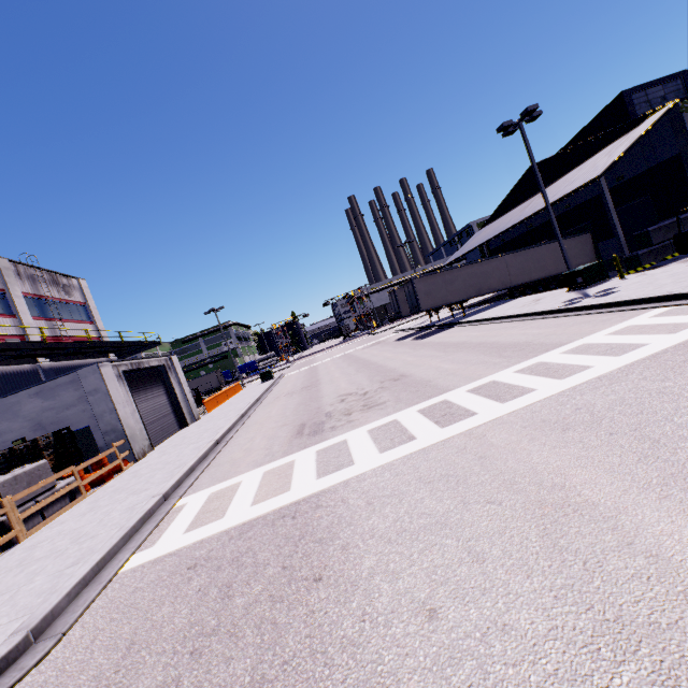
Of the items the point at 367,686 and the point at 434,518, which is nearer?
the point at 367,686

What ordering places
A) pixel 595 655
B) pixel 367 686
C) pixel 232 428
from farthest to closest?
pixel 232 428 → pixel 367 686 → pixel 595 655

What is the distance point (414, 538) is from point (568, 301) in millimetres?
15494

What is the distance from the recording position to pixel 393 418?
9.05m

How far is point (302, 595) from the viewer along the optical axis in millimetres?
3912

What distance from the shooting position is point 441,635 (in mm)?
2854

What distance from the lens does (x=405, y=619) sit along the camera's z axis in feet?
10.2

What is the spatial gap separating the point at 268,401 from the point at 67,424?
402 inches

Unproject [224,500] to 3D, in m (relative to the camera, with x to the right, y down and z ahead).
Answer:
(-2.70, 3.53, 7.76)

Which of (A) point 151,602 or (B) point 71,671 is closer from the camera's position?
(B) point 71,671

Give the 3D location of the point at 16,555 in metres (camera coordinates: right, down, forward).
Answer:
(-8.11, 5.23, 8.52)

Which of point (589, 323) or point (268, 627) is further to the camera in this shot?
point (589, 323)

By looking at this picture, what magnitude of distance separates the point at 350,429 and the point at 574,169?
29243 millimetres

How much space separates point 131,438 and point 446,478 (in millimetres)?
15912

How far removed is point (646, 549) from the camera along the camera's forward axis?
9.62ft

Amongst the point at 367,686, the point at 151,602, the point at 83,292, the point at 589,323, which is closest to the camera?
the point at 367,686

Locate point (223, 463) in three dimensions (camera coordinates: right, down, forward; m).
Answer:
(-3.86, 3.82, 10.97)

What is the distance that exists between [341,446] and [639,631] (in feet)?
21.1

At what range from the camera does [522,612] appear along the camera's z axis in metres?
2.80

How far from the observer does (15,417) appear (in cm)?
1552

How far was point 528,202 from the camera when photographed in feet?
101

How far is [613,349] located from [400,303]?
943 inches

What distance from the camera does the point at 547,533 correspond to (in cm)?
349
